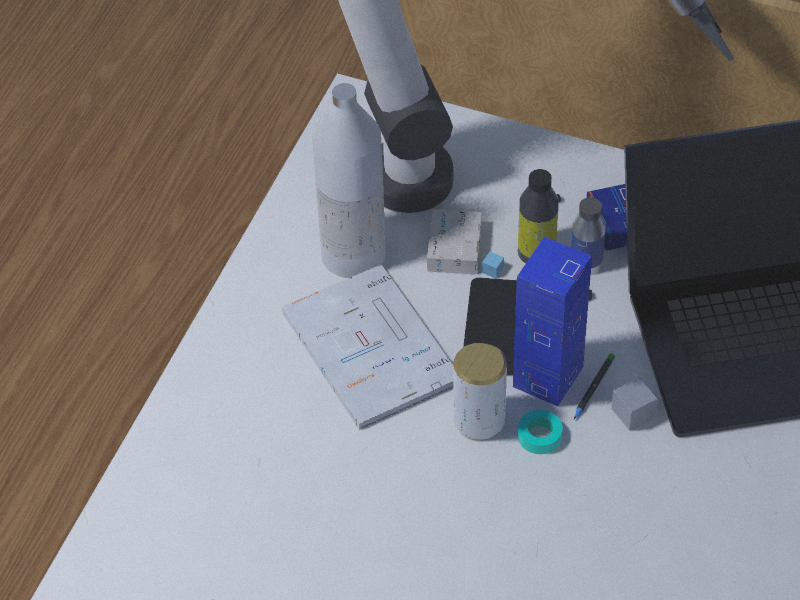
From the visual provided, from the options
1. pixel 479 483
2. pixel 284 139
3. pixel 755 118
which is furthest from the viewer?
pixel 284 139

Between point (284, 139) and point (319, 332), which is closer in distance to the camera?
point (319, 332)

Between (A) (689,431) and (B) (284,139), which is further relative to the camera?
(B) (284,139)

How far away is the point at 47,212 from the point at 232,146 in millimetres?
401

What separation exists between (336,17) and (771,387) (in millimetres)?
2060

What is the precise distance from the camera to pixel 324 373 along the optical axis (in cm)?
267.7

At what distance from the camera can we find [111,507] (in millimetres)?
2564

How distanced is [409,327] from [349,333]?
0.260 ft

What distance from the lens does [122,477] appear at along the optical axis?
259.2 centimetres

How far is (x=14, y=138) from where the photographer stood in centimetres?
426.4

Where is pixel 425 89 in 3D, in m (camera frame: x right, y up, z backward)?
(0.034, 0.279, -2.738)

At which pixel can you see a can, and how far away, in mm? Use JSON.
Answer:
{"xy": [479, 390], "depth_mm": 2532}

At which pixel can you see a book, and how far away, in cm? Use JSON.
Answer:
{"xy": [370, 346], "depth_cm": 269.8}

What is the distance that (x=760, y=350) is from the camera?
2.68 metres

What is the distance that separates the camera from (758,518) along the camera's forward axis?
2.53m

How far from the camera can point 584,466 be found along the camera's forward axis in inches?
101.90

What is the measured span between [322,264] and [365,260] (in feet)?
0.23

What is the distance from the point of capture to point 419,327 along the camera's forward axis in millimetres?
2716

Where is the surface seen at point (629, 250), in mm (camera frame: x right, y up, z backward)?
(301, 65, -2716)
